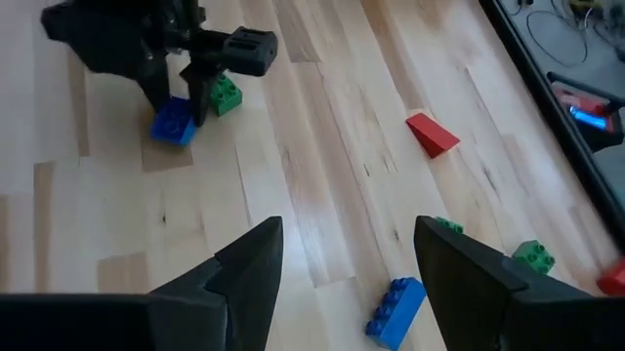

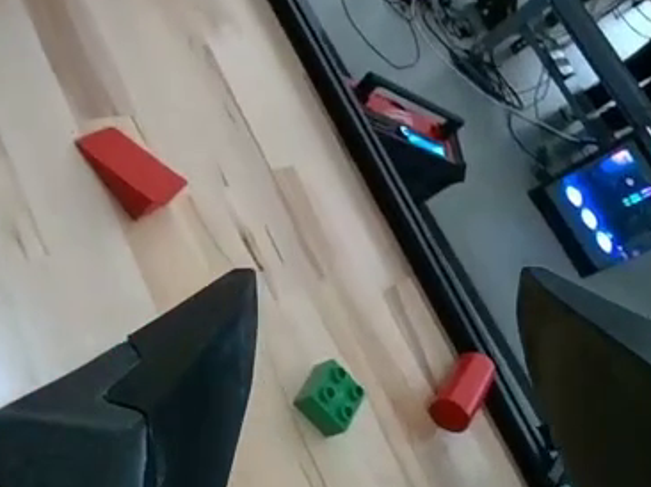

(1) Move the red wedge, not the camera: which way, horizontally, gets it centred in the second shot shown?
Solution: right
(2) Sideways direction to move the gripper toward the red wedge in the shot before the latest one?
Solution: right
